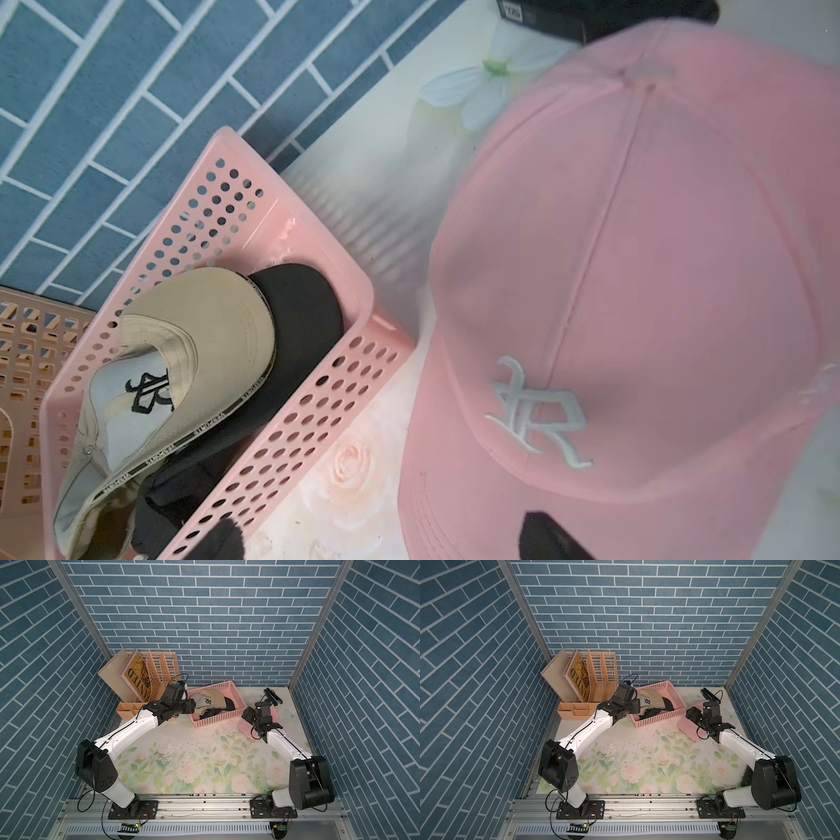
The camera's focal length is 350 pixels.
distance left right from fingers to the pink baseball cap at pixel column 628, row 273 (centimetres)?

right 7.6 centimeters

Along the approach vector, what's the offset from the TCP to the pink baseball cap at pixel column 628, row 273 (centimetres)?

4.1 centimeters

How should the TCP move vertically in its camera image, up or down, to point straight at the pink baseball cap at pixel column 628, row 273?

up

